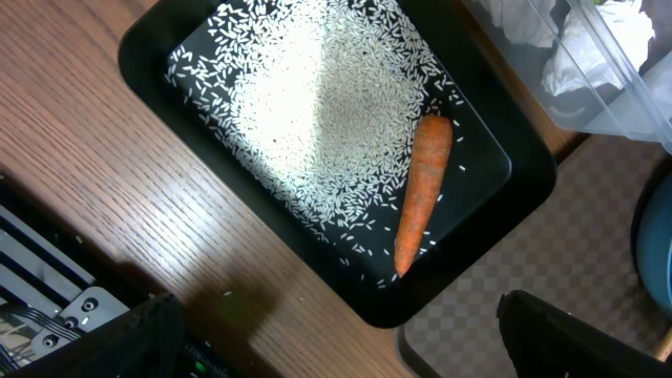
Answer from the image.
1. If the next step is grabbing the carrot, which way, left or right in the camera image, should the gripper head?
right
2. If the black tray near <496, 192> were knocked straight sideways toward the farther of the photo's left and right edges, which edge would it head for, right or left?
left
